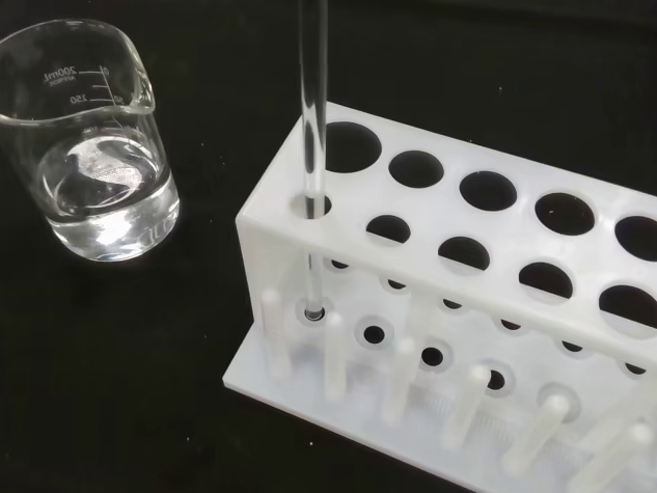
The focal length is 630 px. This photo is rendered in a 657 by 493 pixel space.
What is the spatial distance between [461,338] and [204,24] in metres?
0.283

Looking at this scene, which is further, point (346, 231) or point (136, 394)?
point (136, 394)

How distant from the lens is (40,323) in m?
0.305

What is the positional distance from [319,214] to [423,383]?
10.0cm

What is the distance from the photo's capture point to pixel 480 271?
217mm

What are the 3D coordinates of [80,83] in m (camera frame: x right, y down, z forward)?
(-0.118, -0.078, 0.305)

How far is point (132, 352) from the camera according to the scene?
0.297 metres

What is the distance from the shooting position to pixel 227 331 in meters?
0.303

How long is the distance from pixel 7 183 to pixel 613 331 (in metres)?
0.315

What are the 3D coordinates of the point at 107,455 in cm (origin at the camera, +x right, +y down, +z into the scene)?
(-9.3, 8.8, 27.0)

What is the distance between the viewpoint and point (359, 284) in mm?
311

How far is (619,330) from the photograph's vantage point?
20.3 centimetres

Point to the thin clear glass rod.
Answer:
[312, 101]

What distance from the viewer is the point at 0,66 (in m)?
0.275

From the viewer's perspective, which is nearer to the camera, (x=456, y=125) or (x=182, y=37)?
(x=456, y=125)

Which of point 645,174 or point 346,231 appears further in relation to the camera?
point 645,174

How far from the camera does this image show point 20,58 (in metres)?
0.281

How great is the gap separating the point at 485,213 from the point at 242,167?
17.3 centimetres
